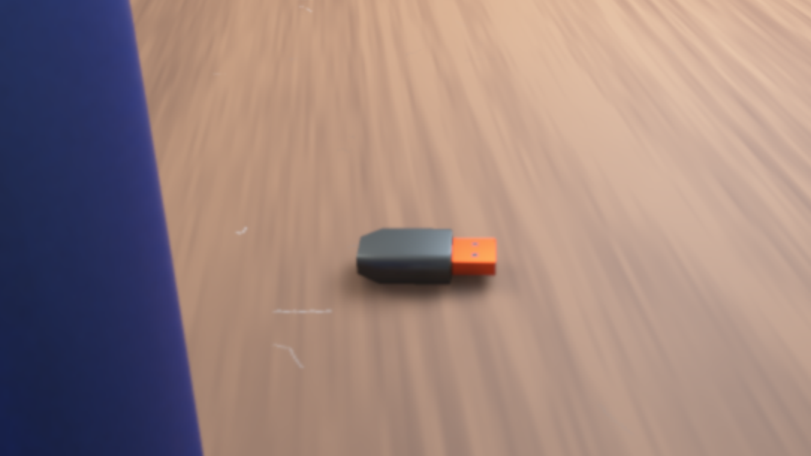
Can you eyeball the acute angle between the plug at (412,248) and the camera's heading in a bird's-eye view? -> 85°
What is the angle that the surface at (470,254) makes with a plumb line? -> 88°
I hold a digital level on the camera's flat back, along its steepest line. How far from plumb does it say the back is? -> 32°
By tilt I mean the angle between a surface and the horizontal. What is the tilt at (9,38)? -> 89°
